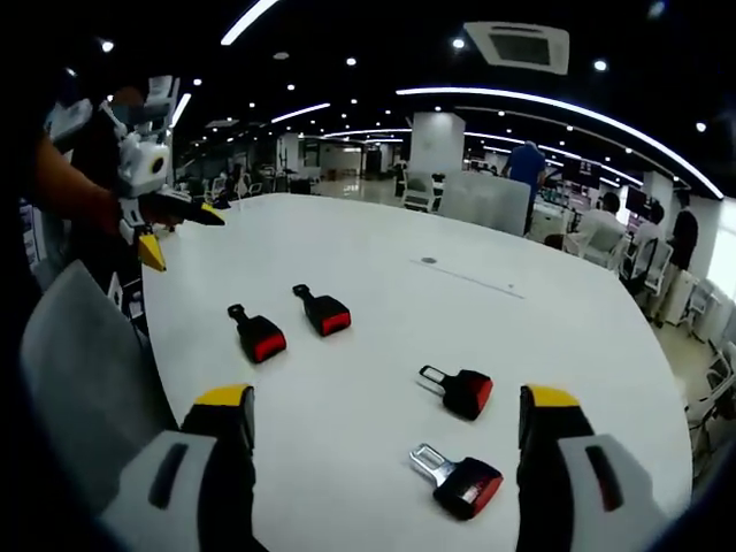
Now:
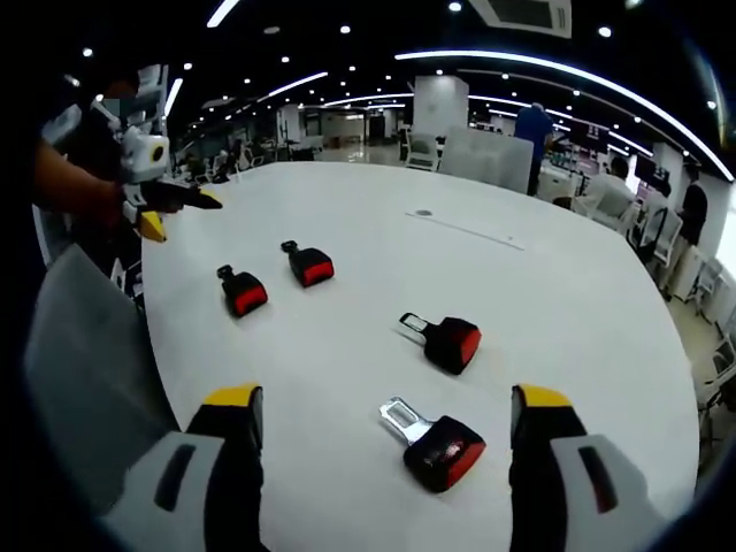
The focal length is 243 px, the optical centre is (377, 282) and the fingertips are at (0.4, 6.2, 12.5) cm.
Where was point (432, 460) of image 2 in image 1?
[460, 495]
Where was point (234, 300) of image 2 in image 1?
[252, 346]
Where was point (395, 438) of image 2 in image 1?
[425, 480]
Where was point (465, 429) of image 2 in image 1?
[485, 466]
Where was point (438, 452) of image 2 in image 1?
[464, 488]
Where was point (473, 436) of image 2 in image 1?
[493, 472]
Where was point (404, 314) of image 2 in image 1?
[423, 367]
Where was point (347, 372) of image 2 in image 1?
[374, 422]
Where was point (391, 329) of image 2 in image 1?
[411, 380]
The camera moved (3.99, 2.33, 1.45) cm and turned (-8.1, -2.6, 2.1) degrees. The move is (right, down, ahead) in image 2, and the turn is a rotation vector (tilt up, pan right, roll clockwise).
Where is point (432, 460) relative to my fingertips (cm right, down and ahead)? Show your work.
In image 1: (460, 495)
Lens distortion: too large to triangulate
Estimated depth ≈ 12.7 cm
Right of the camera ≈ 3.7 cm
Down from the camera ≈ 12.0 cm
From the fingertips = (right, down, depth) - fingertips = (3.7, 12.0, 12.7) - (0.4, 6.2, 12.5) = (3.3, 5.8, 0.2) cm
Would the fingertips close on that exact spot? no
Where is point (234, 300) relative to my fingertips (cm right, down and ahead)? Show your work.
In image 1: (252, 346)
Lens distortion: too large to triangulate
Estimated depth ≈ 26.0 cm
Right of the camera ≈ -17.5 cm
Down from the camera ≈ 2.3 cm
From the fingertips = (right, down, depth) - fingertips = (-17.5, 2.3, 26.0) - (0.4, 6.2, 12.5) = (-17.9, -3.9, 13.5) cm
Would the fingertips close on that exact spot? no
